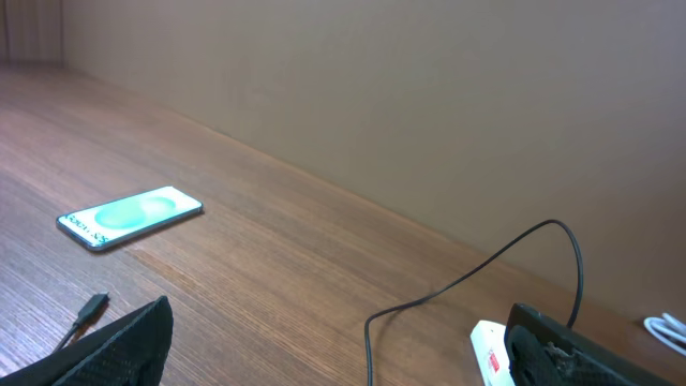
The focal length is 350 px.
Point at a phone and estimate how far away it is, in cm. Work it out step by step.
Pixel: (105, 224)
Opposite edges: (71, 235), (197, 200)
Span in pixels = sqrt((197 - 71)^2 + (235 - 200)^2) = 131 px
Actual span ≈ 14.5 cm
Depth = focal length * actual span / span in pixels = 350 * 14.5 / 131 = 38.7 cm
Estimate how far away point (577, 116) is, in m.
0.501
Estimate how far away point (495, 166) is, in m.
0.562
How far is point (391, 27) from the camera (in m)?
0.562
